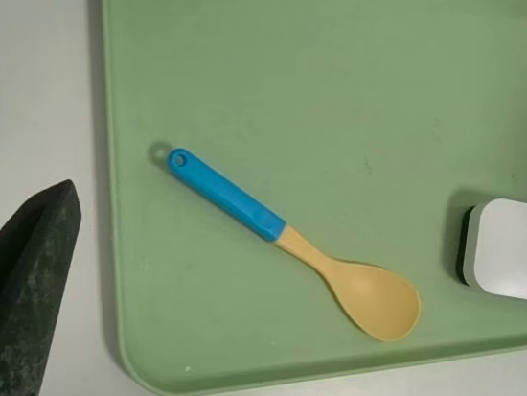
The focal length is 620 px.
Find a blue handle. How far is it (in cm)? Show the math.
Pixel: (213, 186)
Edges: (169, 154), (280, 234)
Apparent span = √((280 − 169)² + (234 − 154)²) = 137 px
Actual span ≈ 7.6 cm
Depth = focal length × actual span / apparent span = 620 × 7.6 / 137 = 34.4 cm
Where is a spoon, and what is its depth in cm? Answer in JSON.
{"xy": [375, 294], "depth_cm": 37.9}
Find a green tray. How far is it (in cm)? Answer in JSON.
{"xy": [392, 76], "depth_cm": 39.9}
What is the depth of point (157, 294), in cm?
34.3
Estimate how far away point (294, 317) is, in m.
0.368
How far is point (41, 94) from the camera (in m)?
0.331
